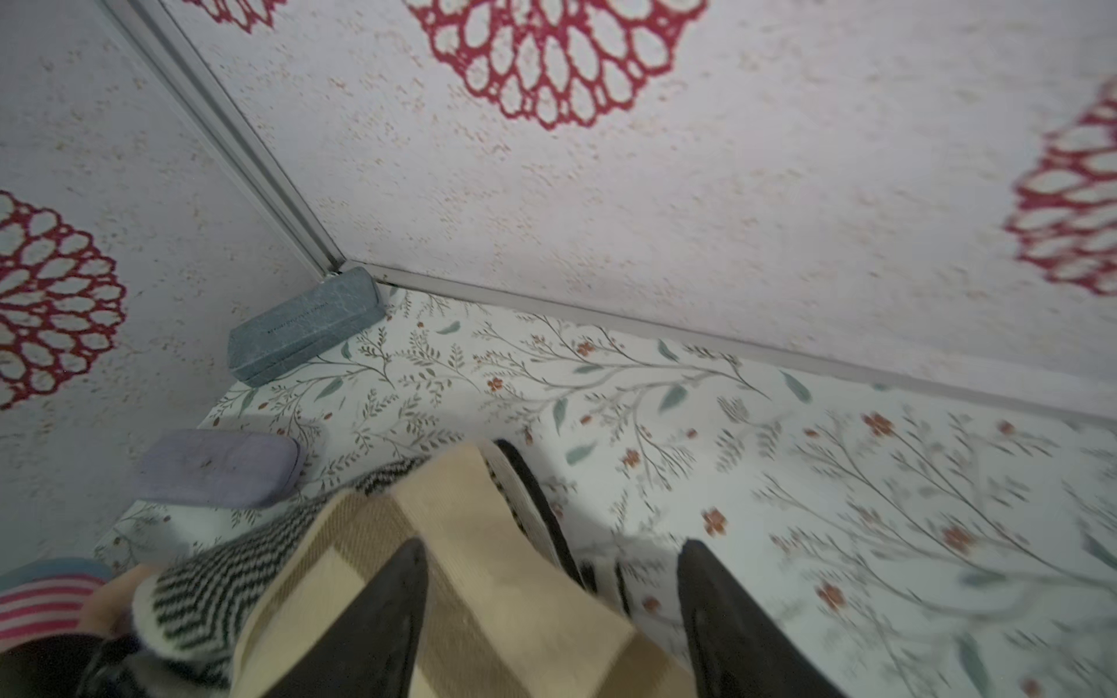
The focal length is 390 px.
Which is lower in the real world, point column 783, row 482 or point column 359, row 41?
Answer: Point column 783, row 482 is lower.
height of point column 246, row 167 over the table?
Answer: It's 0.133 metres up.
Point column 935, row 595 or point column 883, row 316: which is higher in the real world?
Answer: It's point column 883, row 316.
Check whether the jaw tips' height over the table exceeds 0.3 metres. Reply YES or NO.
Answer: NO
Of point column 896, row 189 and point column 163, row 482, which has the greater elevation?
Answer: It's point column 896, row 189.
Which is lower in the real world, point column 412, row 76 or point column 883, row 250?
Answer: It's point column 883, row 250.
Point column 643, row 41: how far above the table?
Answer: Its height is 0.218 metres.
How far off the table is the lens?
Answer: The camera is at 0.315 metres.
